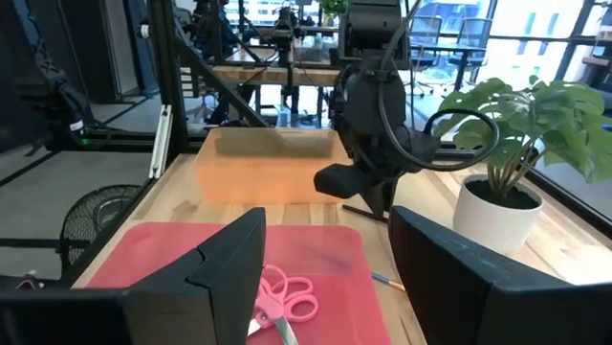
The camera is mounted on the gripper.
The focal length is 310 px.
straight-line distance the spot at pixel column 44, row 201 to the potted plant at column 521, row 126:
247.9 cm
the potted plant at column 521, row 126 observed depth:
32.2 cm
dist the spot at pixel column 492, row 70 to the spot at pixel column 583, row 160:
470.9 cm
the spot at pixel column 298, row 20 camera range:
175.7 cm
